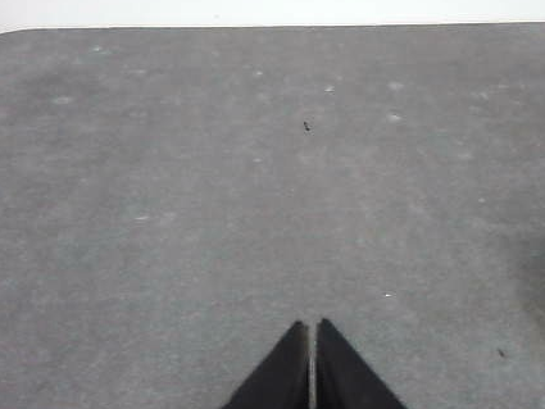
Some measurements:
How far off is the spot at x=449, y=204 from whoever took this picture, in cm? 37.5 centimetres
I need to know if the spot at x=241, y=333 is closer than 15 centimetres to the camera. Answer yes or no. No
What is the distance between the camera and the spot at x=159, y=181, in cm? 41.1 centimetres
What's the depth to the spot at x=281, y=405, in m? 0.087 metres
